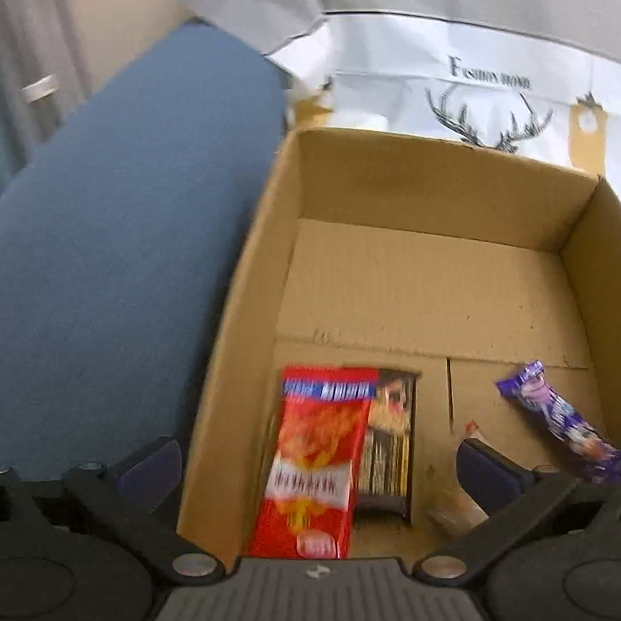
- Estimate the distance from the camera to the red snack packet at pixel column 314, row 463. Tell me briefly.
- It's 24.9 centimetres away.
- I'd like to know the distance between the purple candy bar at pixel column 556, row 420 and the blue cushion at pixel column 77, row 255. Tell me briefly.
- Looks like 31.9 centimetres.
- the depth at the dark packet at pixel column 391, row 449? Tell me briefly.
- Roughly 25.7 centimetres.
- What would you say the width of the dark packet at pixel column 391, row 449 is? Tell me briefly.
- Looks like 3.1 centimetres.
